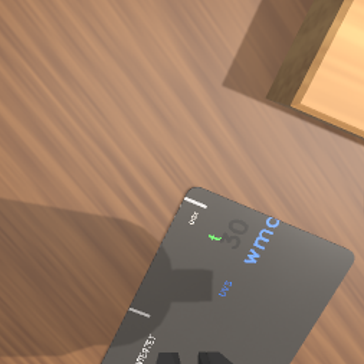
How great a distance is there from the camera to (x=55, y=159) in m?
0.123

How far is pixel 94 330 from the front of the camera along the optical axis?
0.458 feet

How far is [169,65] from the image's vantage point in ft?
0.399

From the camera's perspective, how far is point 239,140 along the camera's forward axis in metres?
0.131

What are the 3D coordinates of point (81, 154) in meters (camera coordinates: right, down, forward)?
(-0.027, -0.007, 0.124)

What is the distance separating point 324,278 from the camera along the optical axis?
0.480ft

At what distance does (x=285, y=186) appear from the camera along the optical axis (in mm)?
137

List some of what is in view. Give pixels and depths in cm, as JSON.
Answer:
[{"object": "card", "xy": [216, 302], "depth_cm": 14.3}]

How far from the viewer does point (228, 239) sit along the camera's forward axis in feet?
0.451

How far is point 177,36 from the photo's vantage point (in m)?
0.120
